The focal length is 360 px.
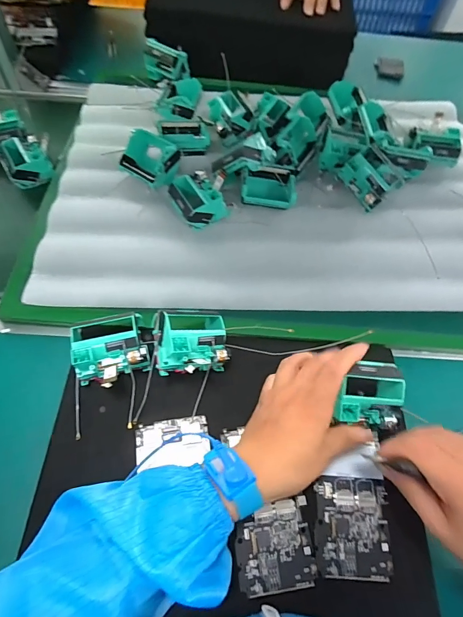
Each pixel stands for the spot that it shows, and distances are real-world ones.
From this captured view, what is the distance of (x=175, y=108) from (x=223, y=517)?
0.535m

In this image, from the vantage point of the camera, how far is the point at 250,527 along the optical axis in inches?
12.32

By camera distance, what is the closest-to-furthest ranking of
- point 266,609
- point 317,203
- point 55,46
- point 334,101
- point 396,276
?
1. point 266,609
2. point 396,276
3. point 317,203
4. point 334,101
5. point 55,46

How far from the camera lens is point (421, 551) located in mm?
315

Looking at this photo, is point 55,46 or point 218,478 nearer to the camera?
point 218,478

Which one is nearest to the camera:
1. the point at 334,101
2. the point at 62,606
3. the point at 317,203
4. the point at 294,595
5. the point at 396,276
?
the point at 62,606

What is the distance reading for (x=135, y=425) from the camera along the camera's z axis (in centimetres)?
35.0

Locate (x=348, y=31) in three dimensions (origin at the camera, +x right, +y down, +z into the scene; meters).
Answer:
(0.191, -0.452, 0.596)

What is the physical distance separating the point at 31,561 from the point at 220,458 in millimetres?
133

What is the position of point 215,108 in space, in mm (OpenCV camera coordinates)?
(-23, -295, 540)

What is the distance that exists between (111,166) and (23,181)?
124 millimetres

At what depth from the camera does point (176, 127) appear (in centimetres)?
51.6

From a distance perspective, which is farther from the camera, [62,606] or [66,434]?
[66,434]

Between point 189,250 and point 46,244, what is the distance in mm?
168

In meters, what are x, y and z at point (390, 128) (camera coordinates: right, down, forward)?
(0.243, -0.276, 0.558)

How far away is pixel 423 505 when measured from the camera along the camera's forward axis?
10.62 inches

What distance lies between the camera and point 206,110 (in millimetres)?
555

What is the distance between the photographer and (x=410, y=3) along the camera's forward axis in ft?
3.975

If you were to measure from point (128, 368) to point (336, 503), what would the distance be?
23.1 centimetres

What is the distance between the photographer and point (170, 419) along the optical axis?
351 mm

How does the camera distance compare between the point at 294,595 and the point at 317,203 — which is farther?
the point at 317,203

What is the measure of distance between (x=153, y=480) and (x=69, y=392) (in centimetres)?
14.4

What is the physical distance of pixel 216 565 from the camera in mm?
261
